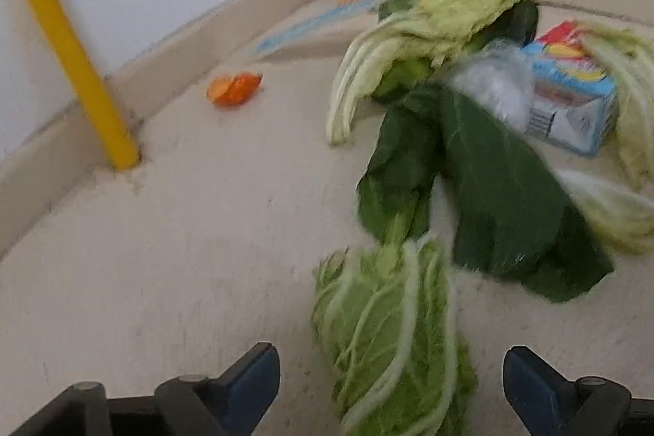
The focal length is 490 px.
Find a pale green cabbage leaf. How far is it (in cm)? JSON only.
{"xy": [392, 343], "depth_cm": 16.2}
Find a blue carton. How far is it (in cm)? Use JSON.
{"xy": [573, 107], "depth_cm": 24.3}
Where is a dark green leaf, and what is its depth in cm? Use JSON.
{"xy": [510, 192], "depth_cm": 19.7}
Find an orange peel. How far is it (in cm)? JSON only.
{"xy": [234, 89], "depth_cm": 30.5}
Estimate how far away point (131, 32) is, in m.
0.291
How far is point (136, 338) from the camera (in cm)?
18.4
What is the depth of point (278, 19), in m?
0.429
